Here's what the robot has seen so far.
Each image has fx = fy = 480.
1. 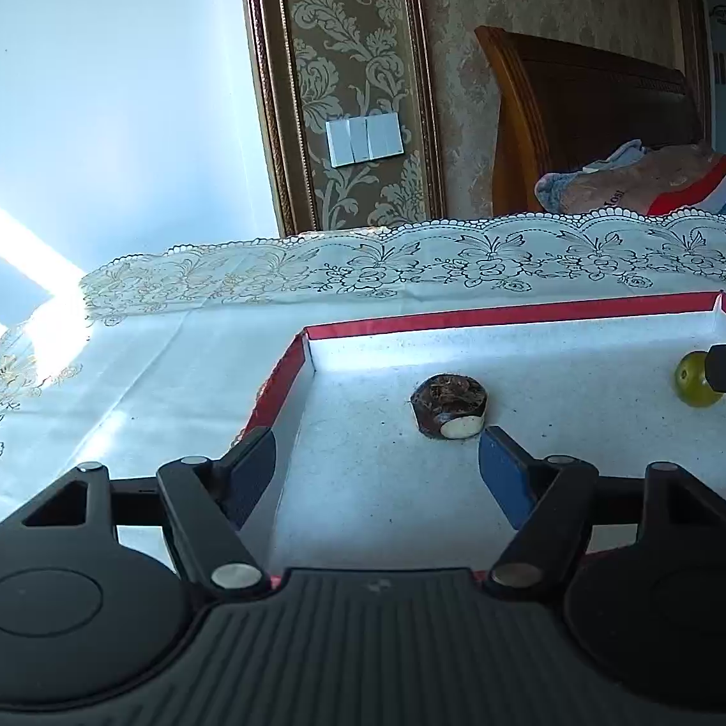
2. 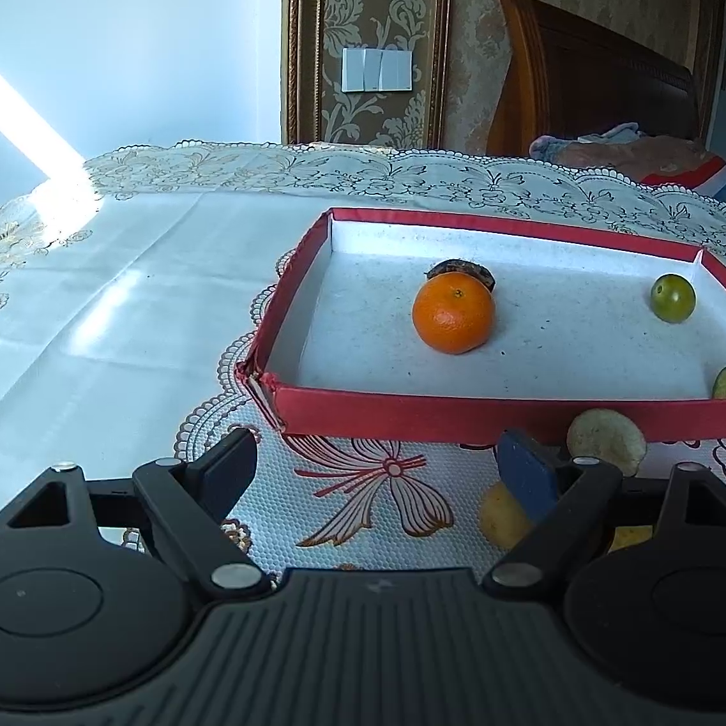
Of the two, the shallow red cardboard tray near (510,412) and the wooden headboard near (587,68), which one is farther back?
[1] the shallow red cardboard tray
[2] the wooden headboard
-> 2
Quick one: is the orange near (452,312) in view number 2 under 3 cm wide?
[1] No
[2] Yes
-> 1
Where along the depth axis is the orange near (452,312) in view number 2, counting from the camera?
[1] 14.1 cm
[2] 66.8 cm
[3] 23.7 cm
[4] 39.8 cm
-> 3
